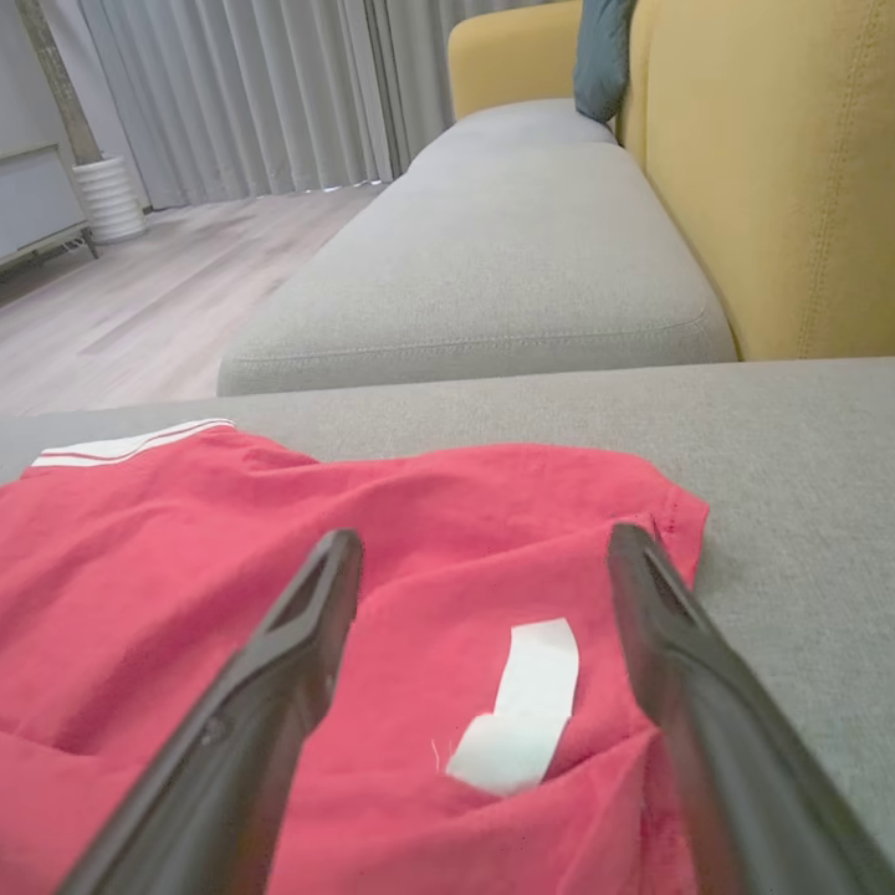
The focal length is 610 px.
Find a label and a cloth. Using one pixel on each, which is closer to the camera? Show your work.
Label: pixel (526, 696), depth ≈ 19.3 cm
Cloth: pixel (177, 561), depth ≈ 28.4 cm
Comparison: 19.3 < 28.4
Closer to the camera: label
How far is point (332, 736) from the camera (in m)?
0.200
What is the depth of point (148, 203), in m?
3.770
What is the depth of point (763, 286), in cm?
56.2
